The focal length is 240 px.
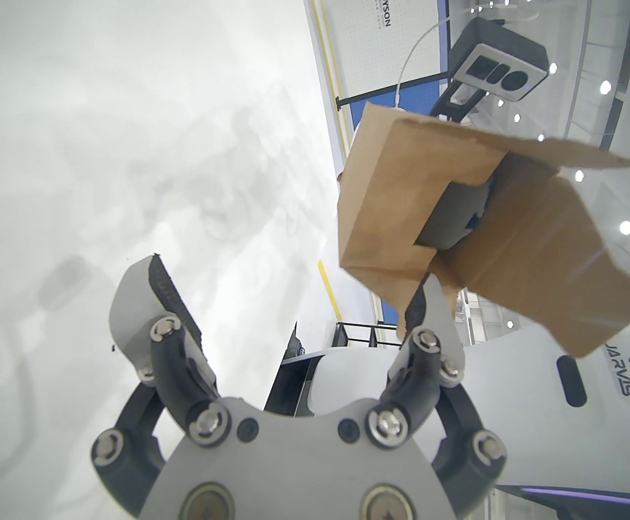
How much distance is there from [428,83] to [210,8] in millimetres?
2785

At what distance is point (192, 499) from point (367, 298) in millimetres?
4090

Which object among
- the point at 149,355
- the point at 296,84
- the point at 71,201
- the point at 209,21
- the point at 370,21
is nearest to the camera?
the point at 149,355

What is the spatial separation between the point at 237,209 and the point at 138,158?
0.12 m

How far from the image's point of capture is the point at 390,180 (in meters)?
0.11

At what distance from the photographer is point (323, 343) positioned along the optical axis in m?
2.24

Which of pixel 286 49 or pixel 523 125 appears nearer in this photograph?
pixel 286 49

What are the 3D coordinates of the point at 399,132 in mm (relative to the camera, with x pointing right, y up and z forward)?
(39, 53, 93)

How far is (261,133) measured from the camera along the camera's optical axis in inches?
13.06

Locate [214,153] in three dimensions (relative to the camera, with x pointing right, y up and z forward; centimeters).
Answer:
(-9.3, 11.9, 25.0)

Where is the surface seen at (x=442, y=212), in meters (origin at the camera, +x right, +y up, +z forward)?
(0.071, 0.026, 0.116)

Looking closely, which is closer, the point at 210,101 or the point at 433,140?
the point at 433,140

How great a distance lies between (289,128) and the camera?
40.6 cm

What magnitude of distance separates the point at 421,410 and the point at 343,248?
9.2 cm

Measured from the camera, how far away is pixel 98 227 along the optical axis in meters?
0.15

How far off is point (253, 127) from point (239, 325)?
0.26 metres

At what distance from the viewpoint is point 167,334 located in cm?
8.0

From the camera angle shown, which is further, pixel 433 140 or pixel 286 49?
pixel 286 49

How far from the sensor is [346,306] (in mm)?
2874

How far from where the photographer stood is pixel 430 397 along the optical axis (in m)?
0.07

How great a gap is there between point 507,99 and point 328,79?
116.49 inches

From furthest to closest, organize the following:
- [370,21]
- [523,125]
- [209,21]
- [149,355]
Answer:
[523,125]
[370,21]
[209,21]
[149,355]

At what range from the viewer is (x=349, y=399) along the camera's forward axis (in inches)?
18.61
